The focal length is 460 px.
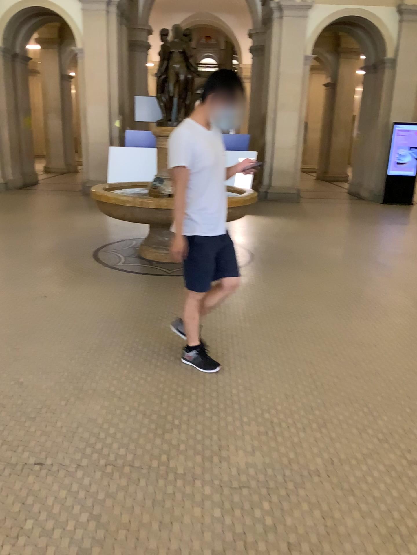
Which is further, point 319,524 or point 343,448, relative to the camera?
point 343,448

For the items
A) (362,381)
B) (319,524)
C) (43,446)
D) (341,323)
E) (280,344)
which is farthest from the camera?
(341,323)

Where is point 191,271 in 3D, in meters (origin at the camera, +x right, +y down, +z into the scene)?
(-0.11, -0.03, 2.68)

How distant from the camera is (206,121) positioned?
2.55 meters

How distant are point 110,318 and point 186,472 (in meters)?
1.86

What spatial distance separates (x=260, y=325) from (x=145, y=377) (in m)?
1.16

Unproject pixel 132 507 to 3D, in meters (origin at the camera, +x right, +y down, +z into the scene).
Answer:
(-0.30, 0.92, 1.84)

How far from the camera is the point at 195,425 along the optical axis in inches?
93.3

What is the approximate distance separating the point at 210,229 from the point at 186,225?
0.48 ft

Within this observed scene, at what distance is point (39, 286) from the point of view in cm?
438

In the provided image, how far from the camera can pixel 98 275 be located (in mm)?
4684

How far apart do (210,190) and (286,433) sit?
1355 millimetres

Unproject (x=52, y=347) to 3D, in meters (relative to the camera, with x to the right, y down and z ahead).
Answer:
(-1.08, 0.49, 3.18)

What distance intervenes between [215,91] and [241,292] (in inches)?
86.1

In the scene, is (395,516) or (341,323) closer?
(395,516)

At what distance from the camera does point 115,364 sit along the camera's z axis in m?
2.96

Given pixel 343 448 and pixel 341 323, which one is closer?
pixel 343 448

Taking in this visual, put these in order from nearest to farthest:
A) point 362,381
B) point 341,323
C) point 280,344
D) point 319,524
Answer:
point 319,524 → point 362,381 → point 280,344 → point 341,323

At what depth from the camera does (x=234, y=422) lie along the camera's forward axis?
94.3 inches

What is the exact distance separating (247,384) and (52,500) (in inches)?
50.6

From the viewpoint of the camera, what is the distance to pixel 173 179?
95.5 inches

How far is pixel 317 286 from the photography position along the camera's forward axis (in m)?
4.55

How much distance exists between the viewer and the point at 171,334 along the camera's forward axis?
3.46 m
